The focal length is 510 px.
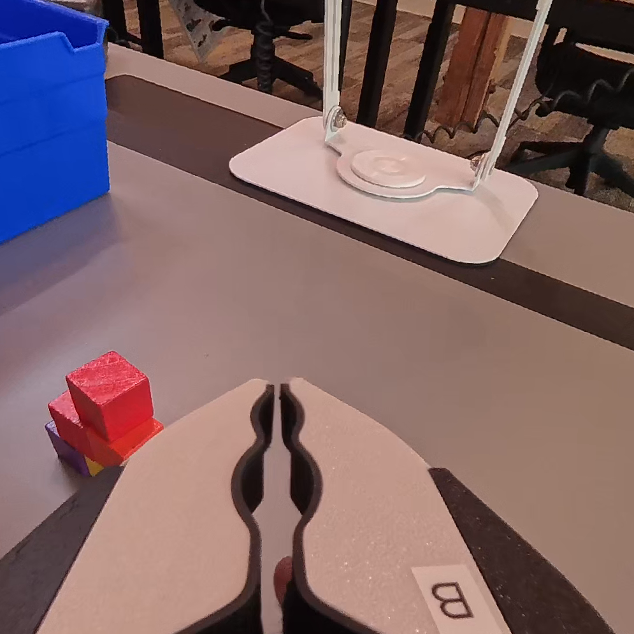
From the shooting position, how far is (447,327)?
319 mm

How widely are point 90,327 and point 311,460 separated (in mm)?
224

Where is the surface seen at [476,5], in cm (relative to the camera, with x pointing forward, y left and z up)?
(153.0, -40.0, 77.1)

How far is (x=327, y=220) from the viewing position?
403 mm

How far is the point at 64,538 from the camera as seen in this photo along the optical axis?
0.237 ft

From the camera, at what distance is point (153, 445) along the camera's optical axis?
9.5 cm

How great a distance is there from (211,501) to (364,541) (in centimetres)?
2.6

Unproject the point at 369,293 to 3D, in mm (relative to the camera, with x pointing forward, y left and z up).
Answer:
(336, -32, 12)

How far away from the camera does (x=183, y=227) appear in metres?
0.370

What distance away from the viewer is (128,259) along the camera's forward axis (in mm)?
334

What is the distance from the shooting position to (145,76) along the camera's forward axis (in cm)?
59.2

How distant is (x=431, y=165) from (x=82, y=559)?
0.463 m

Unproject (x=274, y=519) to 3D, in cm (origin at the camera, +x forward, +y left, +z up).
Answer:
(20.2, 1.8, -8.5)

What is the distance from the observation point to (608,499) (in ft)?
0.763

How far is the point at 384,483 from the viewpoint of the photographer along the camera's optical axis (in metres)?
0.089
